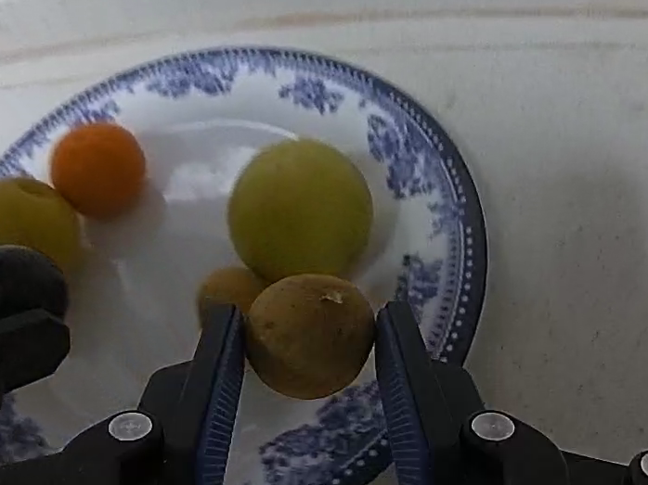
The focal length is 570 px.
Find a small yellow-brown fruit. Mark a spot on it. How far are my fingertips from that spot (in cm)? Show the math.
Where the fingertips would meet: pixel (315, 321), depth ≈ 12.9 cm
Small yellow-brown fruit: pixel (308, 340), depth ≈ 10.9 cm
Ahead = object depth - fingertip depth = 10.9 - 12.9 = -2.0 cm
Right of the fingertips ≈ -0.2 cm
Down from the fingertips ≈ -0.2 cm
Straight-line distance = √(ahead² + right² + down²) = √((-2.0)² + (-0.2)² + (-0.2)²) = 2.0 cm
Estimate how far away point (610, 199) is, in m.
0.201
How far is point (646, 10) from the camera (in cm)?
27.0
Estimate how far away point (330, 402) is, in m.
0.158
